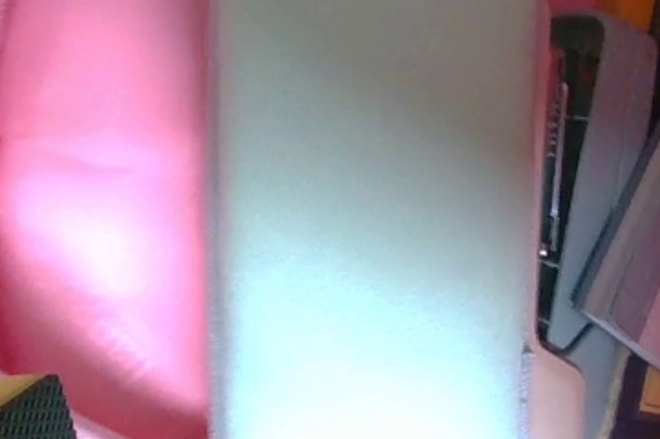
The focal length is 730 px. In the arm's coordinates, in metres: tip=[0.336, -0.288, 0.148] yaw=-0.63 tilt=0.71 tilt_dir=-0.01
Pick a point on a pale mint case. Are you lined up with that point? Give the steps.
Pale mint case: at (375, 182)
Spot straight below the gripper: (211, 285)
Error right in the picture ≈ 0.031 m
Error up in the picture ≈ 0.022 m
Picture right, in the arm's axes = (cos(yaw), sin(yaw)) = (cos(-0.63), sin(-0.63)) = (0.808, -0.589)
Picture up, in the arm's axes = (-sin(yaw), cos(yaw)) = (0.589, 0.808)
Move = error right × picture right + error up × picture up = 0.031 × (0.808, -0.589) + 0.022 × (0.589, 0.808) = (0.038, 0.000) m
Target = tip + move = (0.336, -0.288) + (0.038, 0.000) = (0.374, -0.288) m
Distance to move = √(0.038² + 0.000²) = 0.038 m
Lined up (within 0.02 m)? 0.038 ≥ 0.02, so no
